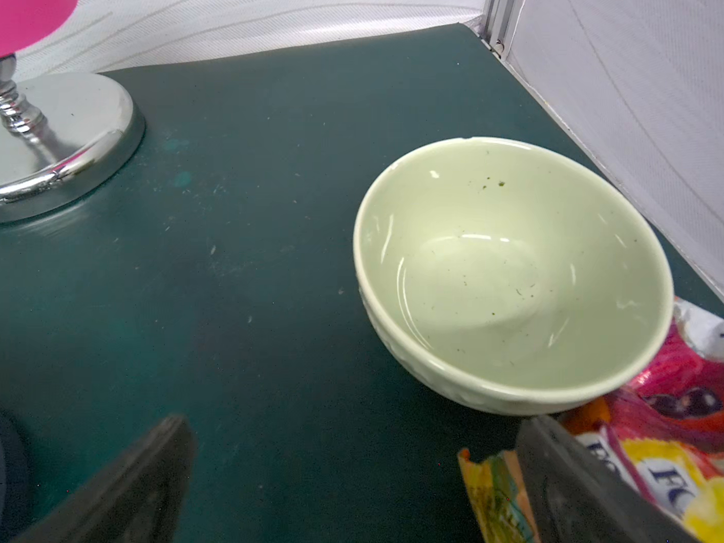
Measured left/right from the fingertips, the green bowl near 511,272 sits 84 millimeters to the right.
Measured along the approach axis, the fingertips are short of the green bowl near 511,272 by 94 millimeters.
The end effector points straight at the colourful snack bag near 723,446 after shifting 105 millimeters to the right and 4 millimeters down.
